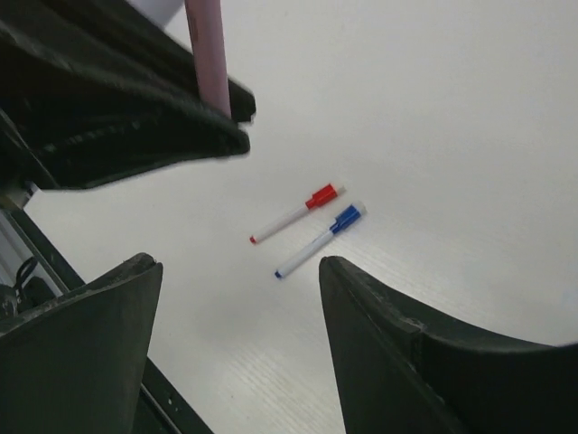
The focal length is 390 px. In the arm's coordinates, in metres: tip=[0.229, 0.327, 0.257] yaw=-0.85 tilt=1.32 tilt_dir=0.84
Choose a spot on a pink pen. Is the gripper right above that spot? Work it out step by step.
Pink pen: pixel (204, 27)
Where the gripper would land: (348, 337)
Error right in the picture ≈ 0.013 m (measured parallel to the ground, though from here the point appears left of the landing spot)
Error up in the picture ≈ 0.058 m
Picture right, in the arm's axes = (cos(yaw), sin(yaw)) = (cos(-0.85), sin(-0.85)) = (0.660, -0.751)
Picture up, in the arm's axes = (-sin(yaw), cos(yaw)) = (0.751, 0.660)
Move = error right × picture right + error up × picture up = 0.013 × (0.660, -0.751) + 0.058 × (0.751, 0.660) = (0.052, 0.029) m
New position = tip + move = (0.229, 0.327) + (0.052, 0.029) = (0.281, 0.356) m
Length of the move = √(0.052² + 0.029²) = 0.060 m
Lined up (within 0.02 m)? 0.060 ≥ 0.02, so no
